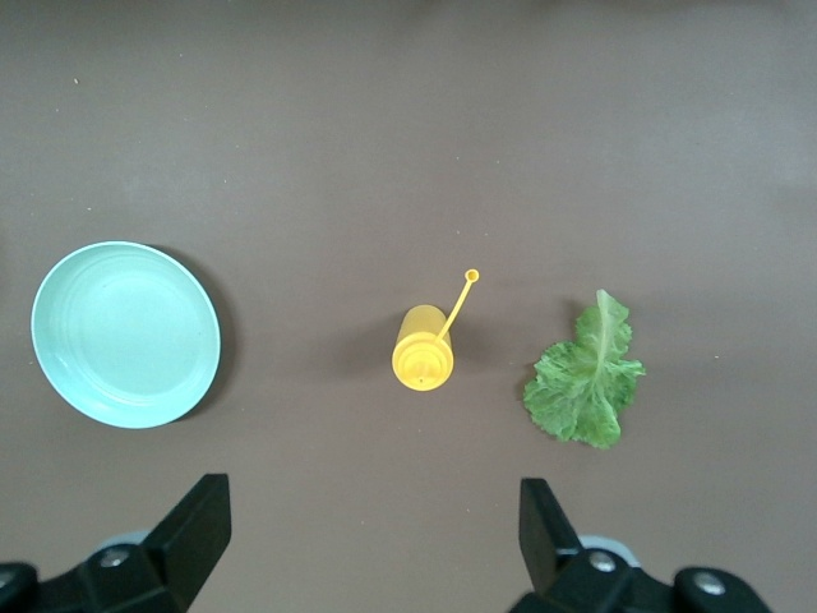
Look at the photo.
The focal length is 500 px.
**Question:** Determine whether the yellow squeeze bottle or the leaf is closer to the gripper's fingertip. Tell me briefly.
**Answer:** Nearer: the yellow squeeze bottle

